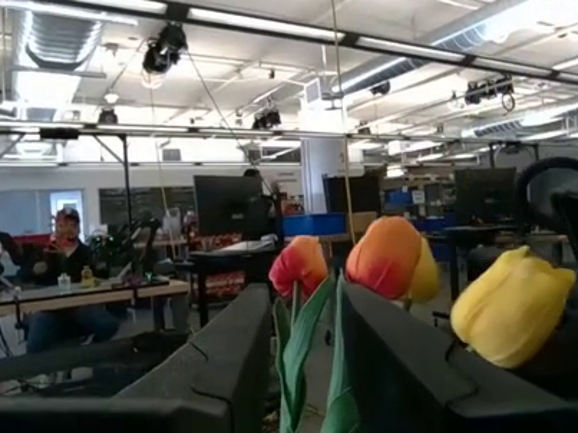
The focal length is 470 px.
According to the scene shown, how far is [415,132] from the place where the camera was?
540.9 cm

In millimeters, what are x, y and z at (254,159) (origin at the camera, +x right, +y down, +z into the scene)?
(-427, -688, 5656)

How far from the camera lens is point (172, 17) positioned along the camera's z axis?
2.551 m

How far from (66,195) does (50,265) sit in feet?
8.166

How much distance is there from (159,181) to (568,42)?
173.04 inches

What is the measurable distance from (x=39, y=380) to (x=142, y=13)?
208.4cm

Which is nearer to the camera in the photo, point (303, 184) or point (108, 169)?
point (108, 169)

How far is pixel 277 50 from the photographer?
4.919 meters

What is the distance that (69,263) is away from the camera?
110.01 inches

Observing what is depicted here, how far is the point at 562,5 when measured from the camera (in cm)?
347.3

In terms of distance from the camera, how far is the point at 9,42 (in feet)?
12.968

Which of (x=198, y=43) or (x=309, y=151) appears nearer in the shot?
(x=198, y=43)

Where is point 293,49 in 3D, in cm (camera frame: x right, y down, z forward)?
(3.8, -176.0, 491.9)

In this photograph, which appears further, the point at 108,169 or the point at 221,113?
the point at 221,113

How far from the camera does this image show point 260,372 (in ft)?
0.269

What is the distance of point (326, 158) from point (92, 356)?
3.956m

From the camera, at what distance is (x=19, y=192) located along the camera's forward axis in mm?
4802

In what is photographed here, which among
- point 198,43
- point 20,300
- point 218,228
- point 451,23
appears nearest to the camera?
point 20,300

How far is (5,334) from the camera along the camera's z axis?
2.663 m

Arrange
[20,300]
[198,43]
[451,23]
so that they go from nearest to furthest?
[20,300] < [451,23] < [198,43]

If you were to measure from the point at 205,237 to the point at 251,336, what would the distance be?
3.105 m

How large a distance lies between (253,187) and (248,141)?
2.370 metres

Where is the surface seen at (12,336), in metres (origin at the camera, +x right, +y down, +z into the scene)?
(-1.673, 0.723, 2.694)
